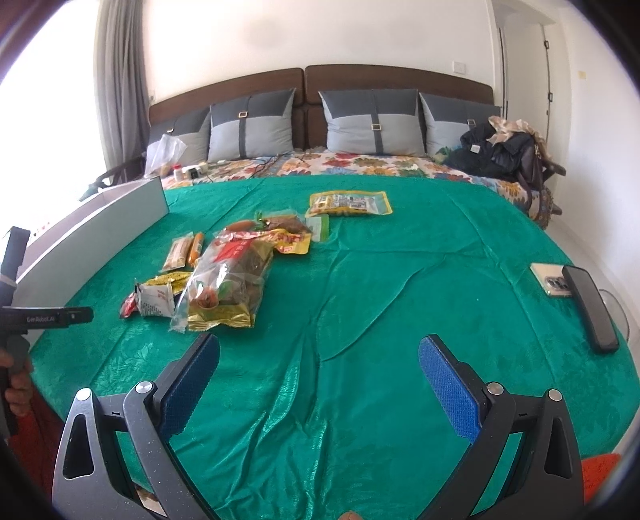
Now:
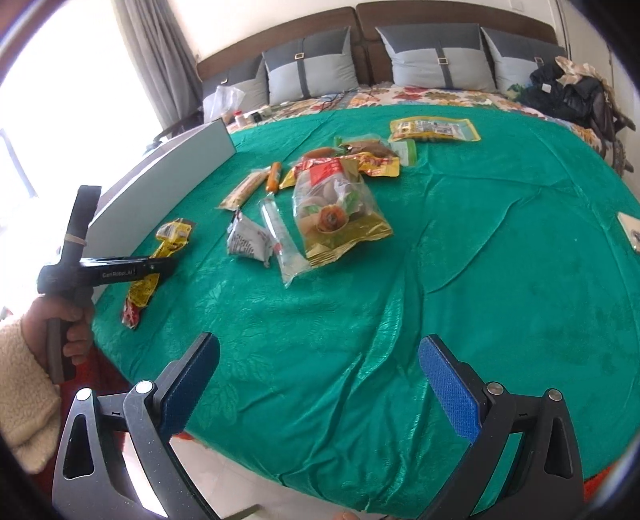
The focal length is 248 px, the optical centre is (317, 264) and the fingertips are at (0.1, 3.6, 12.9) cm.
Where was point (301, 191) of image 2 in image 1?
[202, 266]
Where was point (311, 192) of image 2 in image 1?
[210, 267]
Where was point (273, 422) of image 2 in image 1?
[197, 465]
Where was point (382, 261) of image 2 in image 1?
[284, 333]
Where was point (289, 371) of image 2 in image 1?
[206, 424]
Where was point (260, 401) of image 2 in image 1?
[184, 449]
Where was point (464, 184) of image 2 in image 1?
[369, 258]
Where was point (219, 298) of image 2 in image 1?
[146, 358]
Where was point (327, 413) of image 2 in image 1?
[240, 459]
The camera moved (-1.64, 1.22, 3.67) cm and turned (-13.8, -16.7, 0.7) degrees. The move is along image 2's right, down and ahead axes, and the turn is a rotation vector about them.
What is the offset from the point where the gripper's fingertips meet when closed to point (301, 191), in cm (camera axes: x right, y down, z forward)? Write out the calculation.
Match in image 1: (202, 266)
Lens distortion: too large to triangulate
Estimated depth ≈ 21.7 cm
Right of the camera ≈ -1.4 cm
Down from the camera ≈ -6.6 cm
Offset = (right, down, depth) - fingertips = (-1.4, -6.6, 21.7) - (0.1, 3.6, 12.9) = (-1.5, -10.2, 8.8) cm
Between the fingers? no
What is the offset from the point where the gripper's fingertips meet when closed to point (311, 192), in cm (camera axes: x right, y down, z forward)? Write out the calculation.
Match in image 1: (210, 267)
Lens distortion: too large to triangulate
Estimated depth ≈ 20.8 cm
Right of the camera ≈ -0.6 cm
Down from the camera ≈ -6.2 cm
Offset = (right, down, depth) - fingertips = (-0.6, -6.2, 20.8) - (0.1, 3.6, 12.9) = (-0.7, -9.8, 7.9) cm
Between the fingers? no
